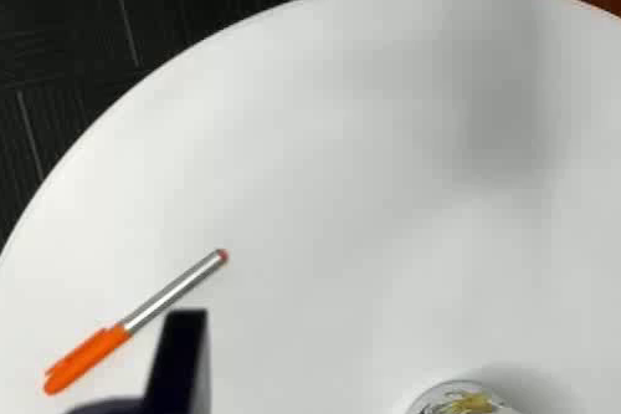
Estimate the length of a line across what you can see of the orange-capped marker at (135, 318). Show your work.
True size ~ 14.2 cm
Edges: (43, 388), (224, 251)
Size in the image = sqrt((224 - 43)**2 + (388 - 251)**2) = 227 px
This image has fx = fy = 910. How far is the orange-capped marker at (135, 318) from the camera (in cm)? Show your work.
Depth = focal length * true size / size in the image = 910 * 14.2 / 227 = 56.9 cm
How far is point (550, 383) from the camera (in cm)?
61.7
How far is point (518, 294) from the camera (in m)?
0.60
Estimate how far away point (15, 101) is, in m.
1.22
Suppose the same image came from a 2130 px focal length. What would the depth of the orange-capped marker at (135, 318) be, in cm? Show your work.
Depth = focal length * true size / size in the image = 2130 * 14.2 / 227 = 133.2 cm
